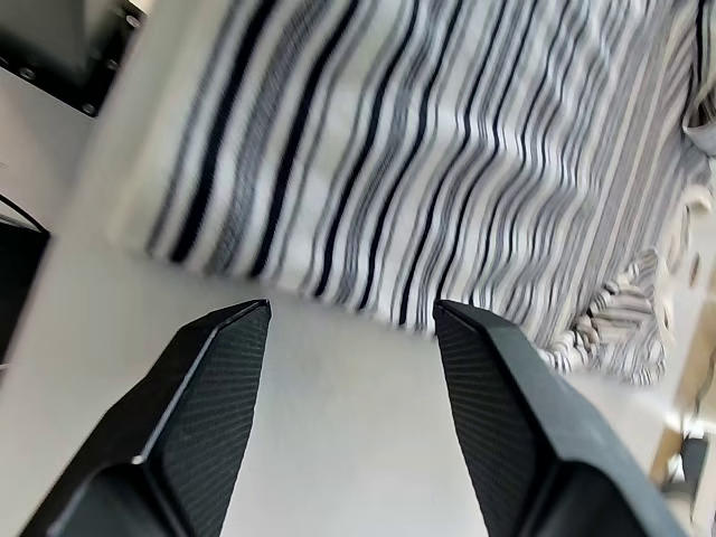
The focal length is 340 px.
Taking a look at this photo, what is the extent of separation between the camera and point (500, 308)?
173 mm

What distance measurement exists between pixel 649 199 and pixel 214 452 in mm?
334

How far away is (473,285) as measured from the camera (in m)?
0.156

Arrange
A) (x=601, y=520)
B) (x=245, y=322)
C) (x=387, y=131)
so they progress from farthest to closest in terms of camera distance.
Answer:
(x=387, y=131) > (x=245, y=322) > (x=601, y=520)

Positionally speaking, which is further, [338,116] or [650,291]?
[650,291]

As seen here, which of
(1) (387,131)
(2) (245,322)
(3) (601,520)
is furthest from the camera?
(1) (387,131)

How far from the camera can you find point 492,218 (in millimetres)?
150

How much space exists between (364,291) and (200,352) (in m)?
0.071

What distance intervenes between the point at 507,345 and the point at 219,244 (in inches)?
3.07

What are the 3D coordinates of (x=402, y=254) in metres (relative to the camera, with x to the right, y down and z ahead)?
(0.018, -0.014, 0.132)

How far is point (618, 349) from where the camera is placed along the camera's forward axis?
274 millimetres

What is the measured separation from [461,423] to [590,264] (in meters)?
0.202

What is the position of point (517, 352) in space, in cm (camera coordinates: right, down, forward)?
(3.1, 1.2, 6.4)

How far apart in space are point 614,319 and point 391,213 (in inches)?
9.34

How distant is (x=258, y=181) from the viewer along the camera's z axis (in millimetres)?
97

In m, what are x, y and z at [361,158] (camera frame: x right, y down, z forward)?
(0.002, -0.042, 0.109)

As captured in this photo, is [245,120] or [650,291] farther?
[650,291]

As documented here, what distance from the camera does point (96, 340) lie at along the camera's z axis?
96 millimetres

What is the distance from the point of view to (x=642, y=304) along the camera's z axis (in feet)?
0.911

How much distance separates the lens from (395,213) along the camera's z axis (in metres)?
0.125

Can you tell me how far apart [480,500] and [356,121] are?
104 mm

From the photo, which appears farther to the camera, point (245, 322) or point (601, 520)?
point (245, 322)

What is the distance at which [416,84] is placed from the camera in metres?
0.113
